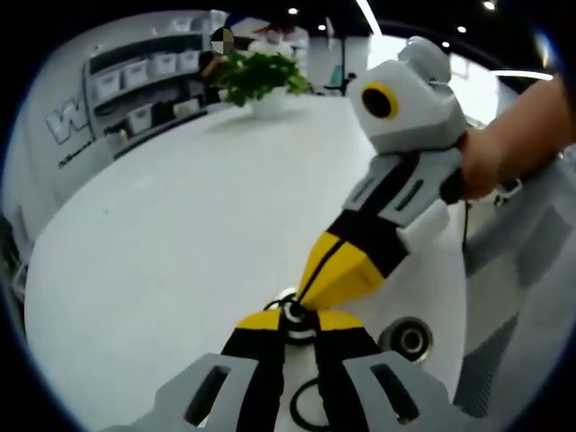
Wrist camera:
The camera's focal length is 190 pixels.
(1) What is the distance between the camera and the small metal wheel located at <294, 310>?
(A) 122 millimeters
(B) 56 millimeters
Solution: (A)
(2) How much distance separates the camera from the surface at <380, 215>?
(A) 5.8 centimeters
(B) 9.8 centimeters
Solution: (B)
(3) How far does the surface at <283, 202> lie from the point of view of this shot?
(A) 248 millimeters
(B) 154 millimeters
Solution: (A)
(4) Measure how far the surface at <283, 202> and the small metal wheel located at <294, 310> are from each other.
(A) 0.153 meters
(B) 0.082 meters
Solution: (A)
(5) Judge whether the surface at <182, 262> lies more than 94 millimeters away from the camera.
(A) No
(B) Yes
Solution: (B)
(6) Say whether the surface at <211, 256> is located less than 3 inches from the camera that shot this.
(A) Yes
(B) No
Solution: (B)
